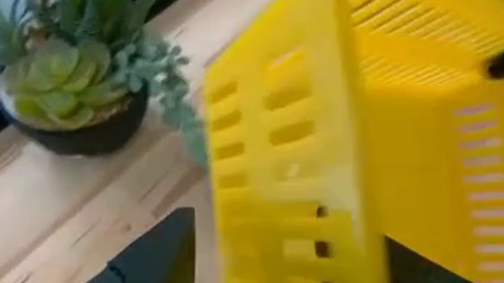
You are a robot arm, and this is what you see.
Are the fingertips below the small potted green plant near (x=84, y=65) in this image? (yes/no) yes
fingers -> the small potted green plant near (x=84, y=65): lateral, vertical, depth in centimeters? left by 9.1; up by 1.2; forward by 17.1
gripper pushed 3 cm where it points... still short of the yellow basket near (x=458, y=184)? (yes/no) yes
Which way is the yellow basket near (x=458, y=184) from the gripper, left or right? right
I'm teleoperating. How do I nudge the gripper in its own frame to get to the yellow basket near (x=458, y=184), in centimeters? right by 8.8; down by 2.1; forward by 7.4
